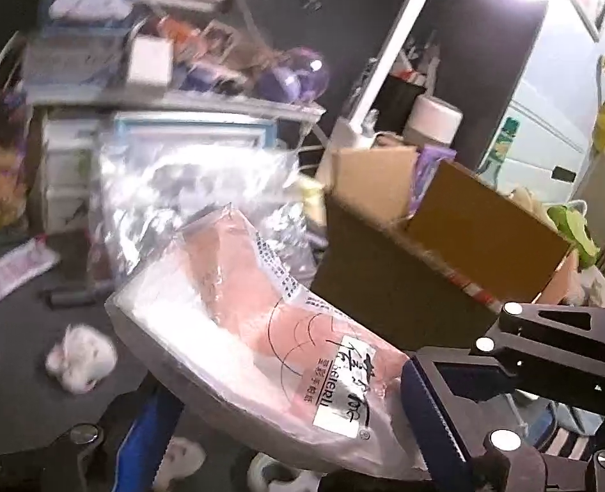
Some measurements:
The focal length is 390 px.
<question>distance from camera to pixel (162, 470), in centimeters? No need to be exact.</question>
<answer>20 cm, roughly.</answer>
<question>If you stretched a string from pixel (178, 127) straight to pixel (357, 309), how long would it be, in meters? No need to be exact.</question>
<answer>Roughly 0.25 m in a straight line.</answer>
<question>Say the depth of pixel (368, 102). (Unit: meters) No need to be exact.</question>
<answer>0.53 m, roughly.</answer>
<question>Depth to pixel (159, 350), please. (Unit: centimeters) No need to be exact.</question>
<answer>9 cm.</answer>
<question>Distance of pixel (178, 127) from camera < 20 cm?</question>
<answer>no</answer>
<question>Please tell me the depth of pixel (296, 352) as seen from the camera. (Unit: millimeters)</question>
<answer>Pixel (296, 352) sits about 103 mm away.</answer>
